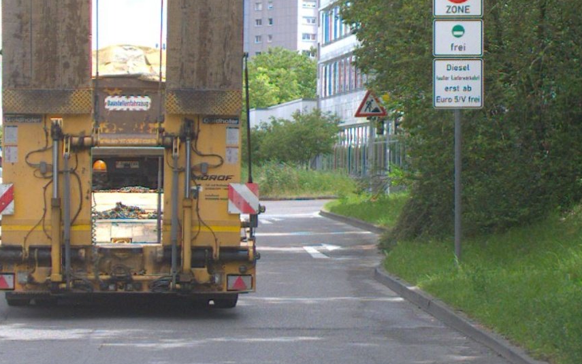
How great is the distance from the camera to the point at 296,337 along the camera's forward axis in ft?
64.1

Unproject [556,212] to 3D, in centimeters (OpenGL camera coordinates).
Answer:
(366, -42, -3225)

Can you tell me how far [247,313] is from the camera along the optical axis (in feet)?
73.1

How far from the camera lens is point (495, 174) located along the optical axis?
3287 cm

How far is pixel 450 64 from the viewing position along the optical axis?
90.8 feet

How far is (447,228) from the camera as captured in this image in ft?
115

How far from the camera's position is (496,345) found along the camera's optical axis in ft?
61.9

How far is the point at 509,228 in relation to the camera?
33.0 metres

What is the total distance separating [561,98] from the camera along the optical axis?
31602mm

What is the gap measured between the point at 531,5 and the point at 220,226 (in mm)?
10581

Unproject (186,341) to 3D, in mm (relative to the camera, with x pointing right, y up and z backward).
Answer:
(-858, -1292, -19056)

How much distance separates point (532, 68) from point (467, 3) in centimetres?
610

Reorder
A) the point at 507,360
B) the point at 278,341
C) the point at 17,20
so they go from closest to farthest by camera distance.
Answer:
1. the point at 507,360
2. the point at 278,341
3. the point at 17,20

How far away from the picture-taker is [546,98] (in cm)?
3170

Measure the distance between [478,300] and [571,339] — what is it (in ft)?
14.5

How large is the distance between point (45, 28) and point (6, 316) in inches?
107

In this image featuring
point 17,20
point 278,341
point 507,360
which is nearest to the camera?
point 507,360

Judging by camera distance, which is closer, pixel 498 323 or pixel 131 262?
pixel 498 323

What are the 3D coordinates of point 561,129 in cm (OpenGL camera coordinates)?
(391, 75, -3372)

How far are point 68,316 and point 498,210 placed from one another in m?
11.6

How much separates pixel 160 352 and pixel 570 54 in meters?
17.3
